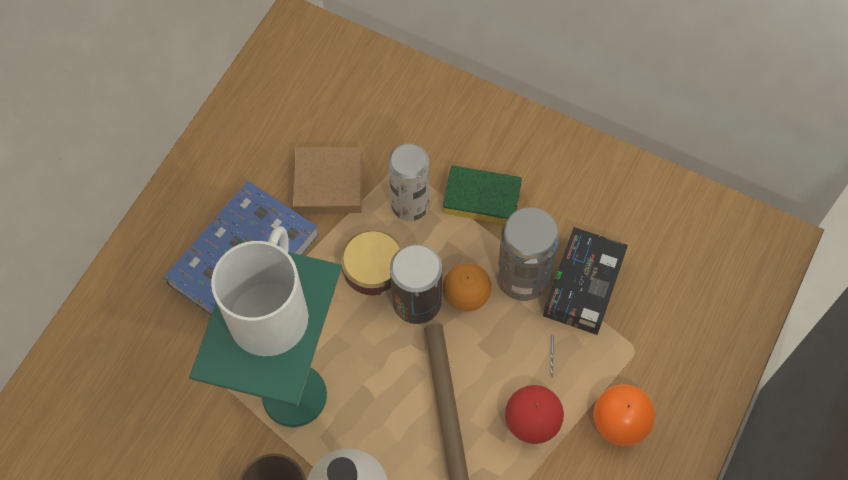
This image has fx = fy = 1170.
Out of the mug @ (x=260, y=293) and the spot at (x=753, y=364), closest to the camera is the mug @ (x=260, y=293).
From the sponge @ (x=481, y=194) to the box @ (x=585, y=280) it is 0.6 feet.
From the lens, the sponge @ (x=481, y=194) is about 5.3 feet away.
